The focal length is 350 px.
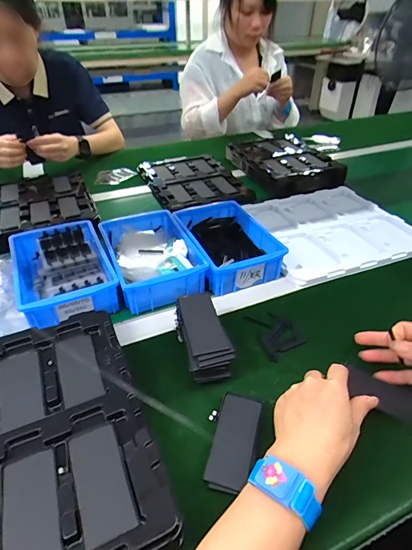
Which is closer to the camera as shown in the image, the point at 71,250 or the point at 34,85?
the point at 71,250

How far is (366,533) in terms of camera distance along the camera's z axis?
12.18 inches

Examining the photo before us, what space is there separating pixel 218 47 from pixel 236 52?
0.303 feet

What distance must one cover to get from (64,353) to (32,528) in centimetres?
17.8

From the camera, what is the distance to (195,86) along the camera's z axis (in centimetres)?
131.7

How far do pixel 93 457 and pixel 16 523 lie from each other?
2.81 inches

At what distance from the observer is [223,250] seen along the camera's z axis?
634 mm

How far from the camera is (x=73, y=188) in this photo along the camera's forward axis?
0.86 m

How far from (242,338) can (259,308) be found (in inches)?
2.99

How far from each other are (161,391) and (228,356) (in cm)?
10.0

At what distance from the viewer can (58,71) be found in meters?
1.10

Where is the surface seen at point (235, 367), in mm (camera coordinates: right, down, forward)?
(37, 117, 441)

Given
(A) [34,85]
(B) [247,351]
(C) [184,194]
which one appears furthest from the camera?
(A) [34,85]

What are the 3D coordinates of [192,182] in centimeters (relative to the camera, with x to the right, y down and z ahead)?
(-3.5, -23.9, 89.4)

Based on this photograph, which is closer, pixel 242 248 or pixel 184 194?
pixel 242 248

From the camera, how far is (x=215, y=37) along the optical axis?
139.6 centimetres

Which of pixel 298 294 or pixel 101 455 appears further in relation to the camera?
pixel 298 294

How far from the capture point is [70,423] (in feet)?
1.14

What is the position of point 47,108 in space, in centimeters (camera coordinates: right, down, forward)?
(-50.5, -52.9, 110.4)

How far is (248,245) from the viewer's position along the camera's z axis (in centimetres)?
64.8

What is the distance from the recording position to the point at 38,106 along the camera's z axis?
1.09 meters

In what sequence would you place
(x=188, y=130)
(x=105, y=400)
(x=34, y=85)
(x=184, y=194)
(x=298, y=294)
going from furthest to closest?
(x=188, y=130) > (x=34, y=85) > (x=184, y=194) > (x=298, y=294) > (x=105, y=400)

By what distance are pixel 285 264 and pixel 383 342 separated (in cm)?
21.2
